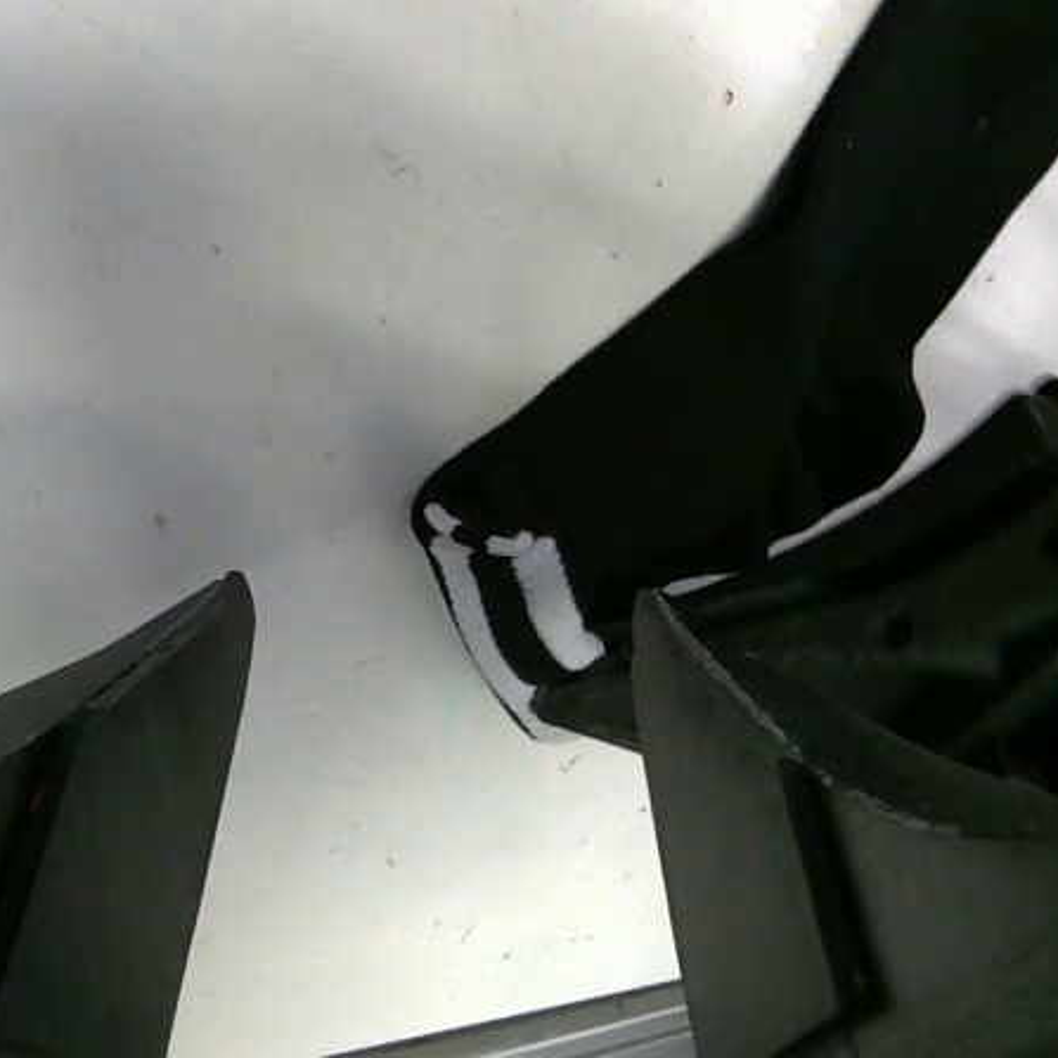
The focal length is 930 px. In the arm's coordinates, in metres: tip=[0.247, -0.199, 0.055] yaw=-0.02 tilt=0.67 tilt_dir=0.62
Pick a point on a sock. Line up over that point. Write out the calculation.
Sock: at (751, 401)
Where the gripper would land: (319, 485)
Gap right in the picture ≈ 0.114 m
Gap up in the picture ≈ -0.005 m, ignoring height (the point only appears above the landing spot because of the viewpoint)
Picture right, in the arm's axes = (cos(yaw), sin(yaw)) = (cos(-0.02), sin(-0.02)) = (1.000, -0.020)
Picture up, in the arm's axes = (-sin(yaw), cos(yaw)) = (0.020, 1.000)
Move = gap right × picture right + gap up × picture up = 0.114 × (1.000, -0.020) + (-0.005) × (0.020, 1.000) = (0.114, -0.007) m
New position = tip + move = (0.247, -0.199) + (0.114, -0.007) = (0.361, -0.206) m
Length of the move = √(0.114² + (-0.007)²) = 0.114 m
Already lined up (within 0.02 m)? 0.114 ≥ 0.02, so no
